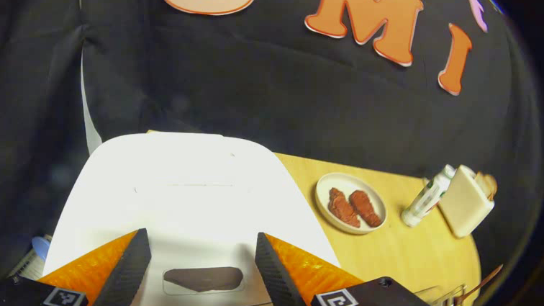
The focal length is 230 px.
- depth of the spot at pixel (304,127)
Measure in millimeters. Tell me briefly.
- Its depth is about 704 millimeters.
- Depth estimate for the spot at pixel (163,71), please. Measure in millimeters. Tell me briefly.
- Roughly 590 millimeters from the viewpoint.
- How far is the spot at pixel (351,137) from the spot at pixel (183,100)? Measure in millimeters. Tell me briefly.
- Roughly 551 millimeters.
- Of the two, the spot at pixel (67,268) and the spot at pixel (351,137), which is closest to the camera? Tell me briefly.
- The spot at pixel (67,268) is closer.
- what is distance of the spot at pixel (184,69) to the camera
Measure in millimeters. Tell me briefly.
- Depth: 583 millimeters.
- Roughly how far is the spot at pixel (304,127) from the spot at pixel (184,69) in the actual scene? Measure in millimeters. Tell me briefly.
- Approximately 407 millimeters.
